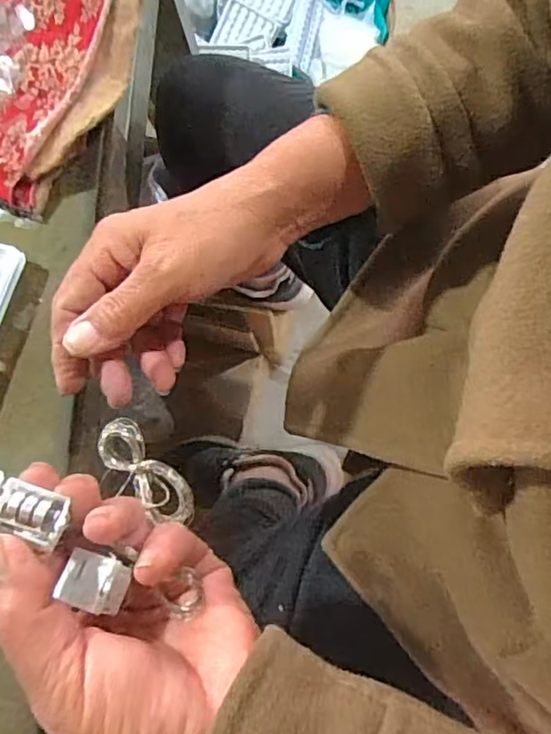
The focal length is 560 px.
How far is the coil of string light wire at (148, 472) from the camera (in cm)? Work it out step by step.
Endpoints: (103, 427), (187, 525)
Physical span ≈ 5.8 cm
Apparent span = sqrt((187 - 103)^2 + (525 - 427)^2) = 129 px
Distance = focal length * physical span / apparent span = 560 * 5.8 / 129 = 25.2 cm
